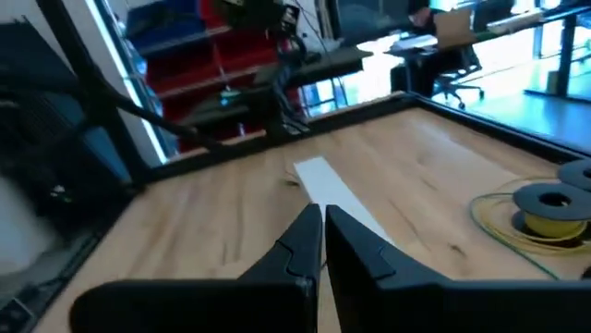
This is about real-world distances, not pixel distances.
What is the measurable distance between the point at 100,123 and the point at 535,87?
145.07 inches

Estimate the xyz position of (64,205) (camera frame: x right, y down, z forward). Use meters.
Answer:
(-0.579, 0.096, 0.740)

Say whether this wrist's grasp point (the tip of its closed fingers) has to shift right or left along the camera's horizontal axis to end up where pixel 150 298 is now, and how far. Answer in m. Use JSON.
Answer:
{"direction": "left", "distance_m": 0.027}

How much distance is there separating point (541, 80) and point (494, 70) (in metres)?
0.42

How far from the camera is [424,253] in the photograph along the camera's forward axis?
1.059ft

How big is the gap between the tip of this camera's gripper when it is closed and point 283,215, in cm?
35.3

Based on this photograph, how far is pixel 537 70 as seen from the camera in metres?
2.94

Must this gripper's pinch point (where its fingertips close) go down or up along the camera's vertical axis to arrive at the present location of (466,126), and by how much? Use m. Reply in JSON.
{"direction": "up", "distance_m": 0.097}

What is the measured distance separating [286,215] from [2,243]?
244.4 centimetres

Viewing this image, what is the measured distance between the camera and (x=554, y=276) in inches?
10.39

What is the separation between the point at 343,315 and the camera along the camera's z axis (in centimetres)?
7.8

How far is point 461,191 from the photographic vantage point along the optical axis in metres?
0.40

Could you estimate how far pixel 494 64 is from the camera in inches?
122.88

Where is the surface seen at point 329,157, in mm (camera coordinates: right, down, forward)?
(66, -19, 598)

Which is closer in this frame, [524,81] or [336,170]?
[336,170]

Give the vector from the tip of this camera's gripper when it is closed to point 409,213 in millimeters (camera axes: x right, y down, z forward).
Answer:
(137, 41, 279)

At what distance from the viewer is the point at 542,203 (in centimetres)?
30.2

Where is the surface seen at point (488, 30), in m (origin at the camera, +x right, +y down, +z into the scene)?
(1.384, -0.988, 2.138)

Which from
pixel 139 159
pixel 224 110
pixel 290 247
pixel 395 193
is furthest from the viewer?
pixel 224 110

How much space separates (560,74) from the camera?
2682 mm

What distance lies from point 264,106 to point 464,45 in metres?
2.03

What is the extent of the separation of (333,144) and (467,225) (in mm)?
347

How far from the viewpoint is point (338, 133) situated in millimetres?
707

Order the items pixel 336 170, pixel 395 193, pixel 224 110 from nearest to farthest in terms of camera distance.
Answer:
pixel 395 193 < pixel 336 170 < pixel 224 110

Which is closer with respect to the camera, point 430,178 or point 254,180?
point 430,178

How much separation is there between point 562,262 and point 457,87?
10.030ft
